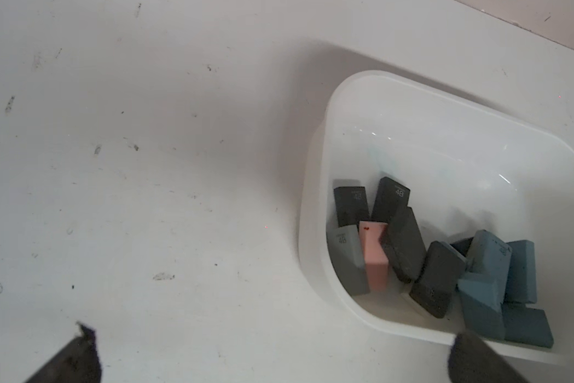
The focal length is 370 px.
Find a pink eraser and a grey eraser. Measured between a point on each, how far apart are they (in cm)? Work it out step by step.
Pink eraser: pixel (376, 261), depth: about 26.7 cm
Grey eraser: pixel (521, 292), depth: about 28.3 cm
Gap in the image plane: about 12.0 cm
Depth gap = 28.3 - 26.7 = 1.6 cm
Total distance = sqrt(gap in the image plane^2 + depth gap^2) = sqrt(12.0^2 + 1.6^2) = 12.1 cm
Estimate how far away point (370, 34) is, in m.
0.374
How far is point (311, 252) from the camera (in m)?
0.229
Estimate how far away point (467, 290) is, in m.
0.269
